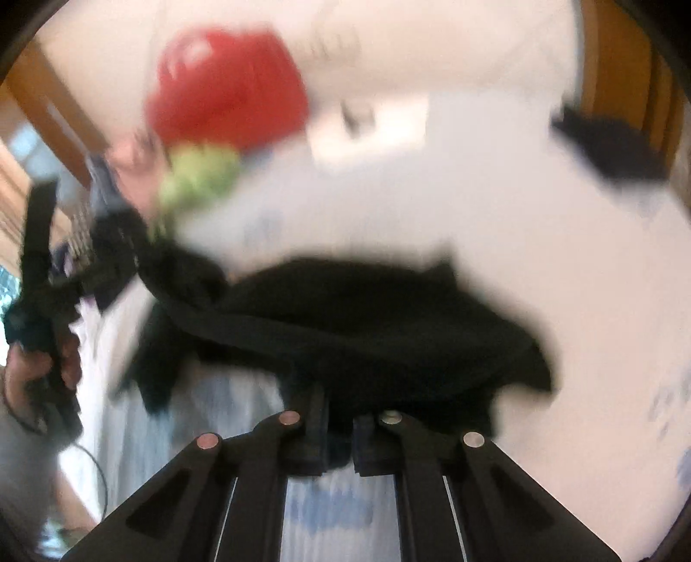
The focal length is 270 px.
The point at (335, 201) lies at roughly 30 centimeters from the camera.
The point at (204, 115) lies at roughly 34 centimeters from the camera.
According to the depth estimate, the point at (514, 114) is 31 centimeters from the camera.
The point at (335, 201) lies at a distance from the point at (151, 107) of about 41 centimeters.
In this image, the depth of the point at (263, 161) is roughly 42 centimeters.
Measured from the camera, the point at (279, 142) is 42 centimeters away.
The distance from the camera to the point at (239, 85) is 31 centimeters.
